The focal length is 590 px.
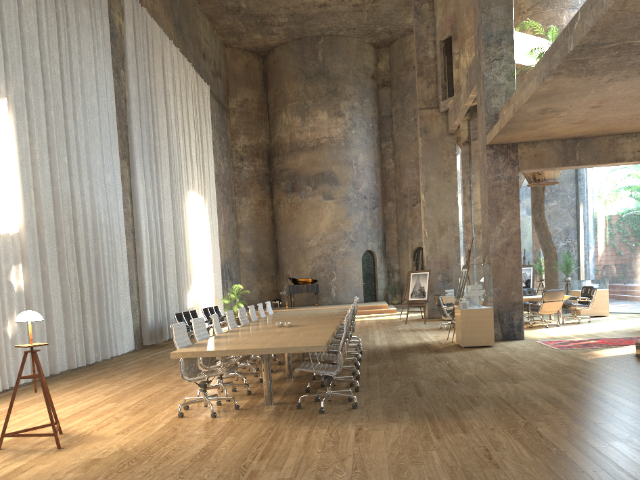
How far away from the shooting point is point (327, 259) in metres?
25.6

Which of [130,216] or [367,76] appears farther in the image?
[367,76]

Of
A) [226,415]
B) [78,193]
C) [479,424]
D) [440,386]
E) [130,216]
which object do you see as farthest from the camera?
[130,216]

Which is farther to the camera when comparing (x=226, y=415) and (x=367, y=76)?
(x=367, y=76)

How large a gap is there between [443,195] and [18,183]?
41.8ft

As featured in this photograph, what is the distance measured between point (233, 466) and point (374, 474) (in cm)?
113

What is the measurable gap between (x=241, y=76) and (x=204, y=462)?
24157mm

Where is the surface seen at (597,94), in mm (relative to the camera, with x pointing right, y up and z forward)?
(3996, 2069, 9000)

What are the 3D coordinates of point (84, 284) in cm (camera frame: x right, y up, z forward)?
(-447, -84, 1121)

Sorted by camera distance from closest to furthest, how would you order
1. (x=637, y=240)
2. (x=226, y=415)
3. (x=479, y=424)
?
(x=479, y=424), (x=226, y=415), (x=637, y=240)

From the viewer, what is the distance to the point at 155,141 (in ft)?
52.9

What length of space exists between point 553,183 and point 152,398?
12.8 m

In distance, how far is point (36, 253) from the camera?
32.0 feet

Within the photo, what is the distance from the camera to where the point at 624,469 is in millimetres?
3909

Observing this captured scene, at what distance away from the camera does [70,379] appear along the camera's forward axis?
971cm

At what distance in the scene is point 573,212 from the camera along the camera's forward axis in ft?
59.3

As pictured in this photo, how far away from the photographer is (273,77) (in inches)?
1071

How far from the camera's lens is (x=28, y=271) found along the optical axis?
942 cm

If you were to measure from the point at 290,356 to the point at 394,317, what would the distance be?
40.3ft

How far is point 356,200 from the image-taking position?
25978mm

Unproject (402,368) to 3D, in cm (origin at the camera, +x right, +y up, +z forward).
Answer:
(125, -195, 889)

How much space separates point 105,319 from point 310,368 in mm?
6985

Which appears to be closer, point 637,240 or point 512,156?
point 512,156
